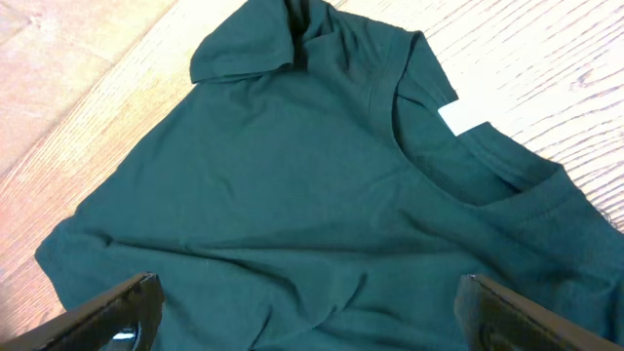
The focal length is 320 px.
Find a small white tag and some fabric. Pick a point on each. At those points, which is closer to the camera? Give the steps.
Small white tag: at (464, 115), depth ≈ 28.3 cm
Fabric: at (308, 209), depth ≈ 32.9 cm
Depths: 28.3 < 32.9
Closer: small white tag
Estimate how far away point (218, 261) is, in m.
0.36
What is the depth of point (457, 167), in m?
0.28
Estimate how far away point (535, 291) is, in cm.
24.6
